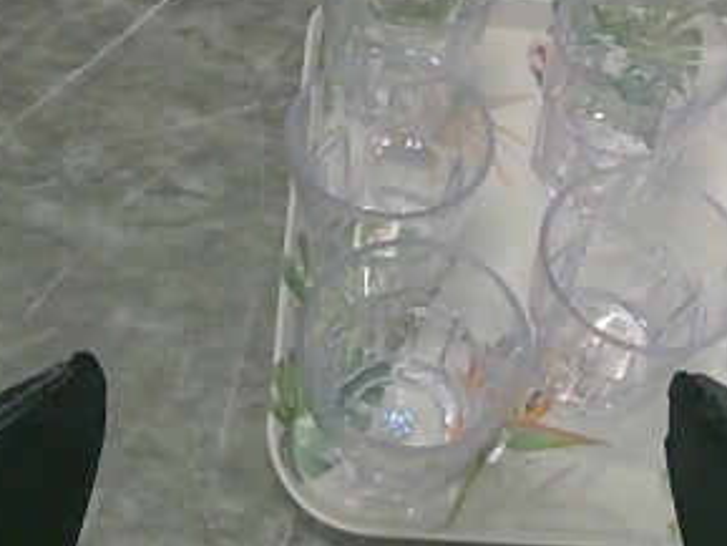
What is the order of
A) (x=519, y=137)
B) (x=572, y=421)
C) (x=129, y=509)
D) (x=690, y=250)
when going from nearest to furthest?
(x=129, y=509)
(x=572, y=421)
(x=690, y=250)
(x=519, y=137)

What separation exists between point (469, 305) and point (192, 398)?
0.131m

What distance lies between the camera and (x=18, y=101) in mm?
502

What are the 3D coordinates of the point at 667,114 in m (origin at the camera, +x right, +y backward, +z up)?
(0.164, -0.521, 0.085)

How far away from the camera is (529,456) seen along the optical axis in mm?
424

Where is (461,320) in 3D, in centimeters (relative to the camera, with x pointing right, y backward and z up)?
(4.5, -44.9, -2.2)

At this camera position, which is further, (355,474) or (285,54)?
(285,54)

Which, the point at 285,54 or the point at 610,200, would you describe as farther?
the point at 285,54

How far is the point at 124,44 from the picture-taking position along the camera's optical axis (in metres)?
0.527

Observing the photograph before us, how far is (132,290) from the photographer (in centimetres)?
45.5

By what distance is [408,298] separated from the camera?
1.481ft

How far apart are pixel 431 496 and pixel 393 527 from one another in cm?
2.2

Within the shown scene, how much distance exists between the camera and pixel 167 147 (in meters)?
0.496

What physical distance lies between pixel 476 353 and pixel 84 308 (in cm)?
17.7

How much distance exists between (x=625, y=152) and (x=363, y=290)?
0.167m

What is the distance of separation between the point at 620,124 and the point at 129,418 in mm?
291

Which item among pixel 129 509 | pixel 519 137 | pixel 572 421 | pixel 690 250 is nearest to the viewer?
pixel 129 509

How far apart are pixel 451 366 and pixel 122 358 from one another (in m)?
0.145

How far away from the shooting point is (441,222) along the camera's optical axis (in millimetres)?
466

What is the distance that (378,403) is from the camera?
43.1cm

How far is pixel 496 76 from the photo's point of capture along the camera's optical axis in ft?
1.741

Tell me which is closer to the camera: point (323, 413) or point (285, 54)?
point (323, 413)

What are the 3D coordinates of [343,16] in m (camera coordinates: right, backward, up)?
(-0.010, -0.518, 0.134)
